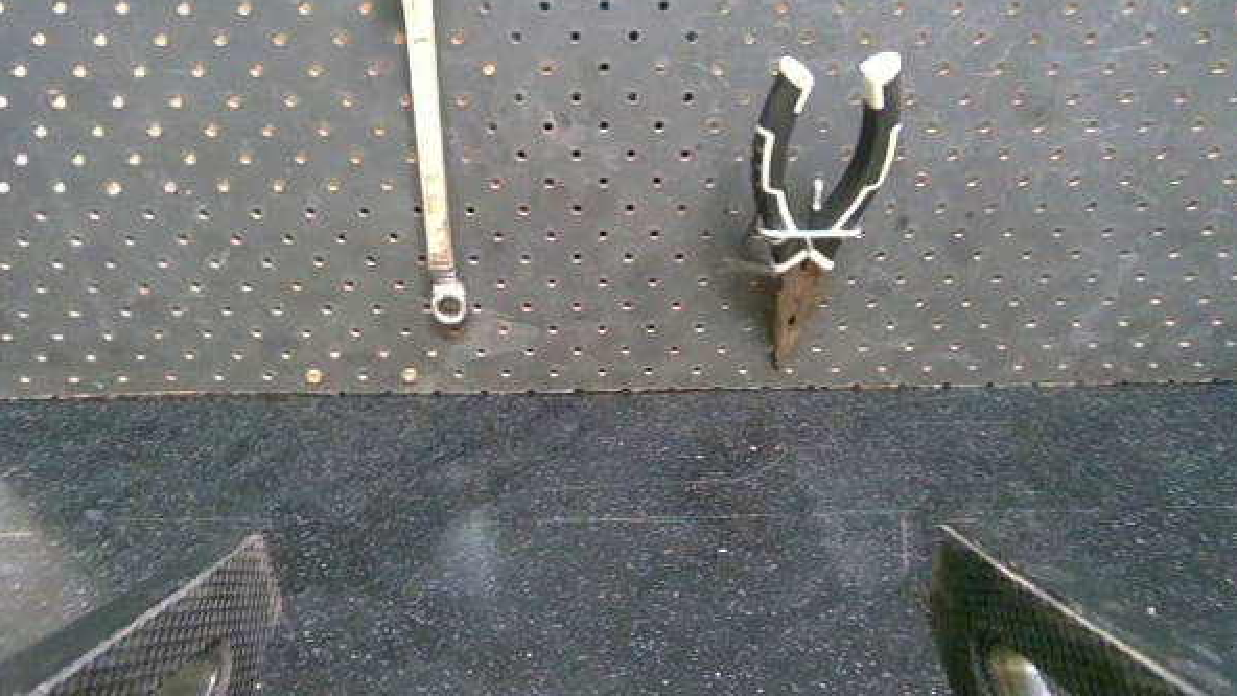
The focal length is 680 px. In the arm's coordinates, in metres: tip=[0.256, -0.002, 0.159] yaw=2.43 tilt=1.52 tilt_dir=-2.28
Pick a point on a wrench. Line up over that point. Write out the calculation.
Wrench: pixel (418, 15)
Going straight down, the gripper lands: below the picture
Offset right in the picture ≈ -0.087 m
Offset up in the picture ≈ 0.240 m
Picture right, in the arm's axes = (cos(yaw), sin(yaw)) = (cos(2.43), sin(2.43)) = (-0.757, 0.653)
Picture up, in the arm's axes = (-sin(yaw), cos(yaw)) = (-0.653, -0.757)
Move = offset right · picture right + offset up · picture up = -0.087 · (-0.757, 0.653) + 0.240 · (-0.653, -0.757) = (-0.091, -0.238) m
Goal = tip + move = (0.256, -0.002) + (-0.091, -0.238) = (0.165, -0.240) m
Distance to move = √((-0.091)² + (-0.238)²) = 0.255 m
Lined up already (within 0.02 m)? 0.255 ≥ 0.02, so no
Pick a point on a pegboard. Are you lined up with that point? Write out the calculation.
Pegboard: pixel (176, 226)
Going straight down, the gripper lands: below the picture
Offset right in the picture ≈ -0.215 m
Offset up in the picture ≈ 0.231 m
Picture right, in the arm's axes = (cos(yaw), sin(yaw)) = (cos(2.43), sin(2.43)) = (-0.757, 0.653)
Picture up, in the arm's axes = (-sin(yaw), cos(yaw)) = (-0.653, -0.757)
Move = offset right · picture right + offset up · picture up = -0.215 · (-0.757, 0.653) + 0.231 · (-0.653, -0.757) = (0.012, -0.315) m
Goal = tip + move = (0.256, -0.002) + (0.012, -0.315) = (0.268, -0.317) m
Distance to move = √(0.012² + (-0.315)²) = 0.315 m
Lined up (within 0.02 m)? 0.315 ≥ 0.02, so no
